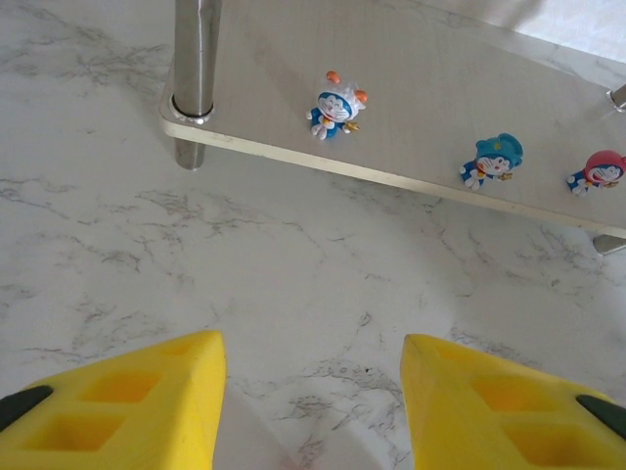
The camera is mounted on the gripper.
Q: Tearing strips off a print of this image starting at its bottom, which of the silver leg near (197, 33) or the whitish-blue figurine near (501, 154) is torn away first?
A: the whitish-blue figurine
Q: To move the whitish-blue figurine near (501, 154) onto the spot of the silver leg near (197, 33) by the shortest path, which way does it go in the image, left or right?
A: left
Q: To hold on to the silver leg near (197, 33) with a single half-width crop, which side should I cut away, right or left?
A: right
